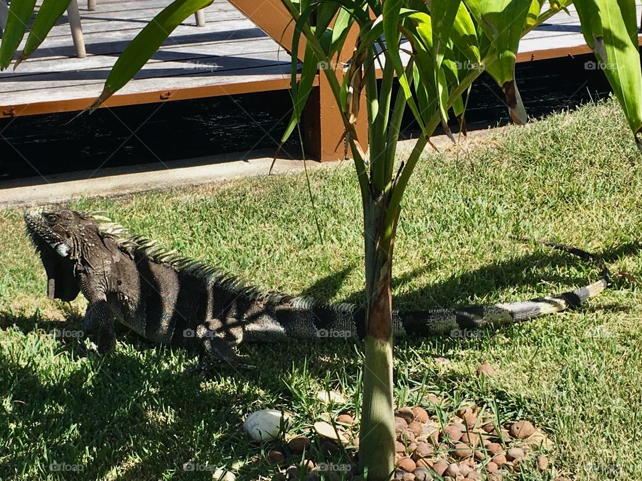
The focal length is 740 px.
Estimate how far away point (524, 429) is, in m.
2.88
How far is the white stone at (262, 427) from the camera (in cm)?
293.4
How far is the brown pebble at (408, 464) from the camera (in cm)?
268.9
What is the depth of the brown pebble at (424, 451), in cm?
275.8
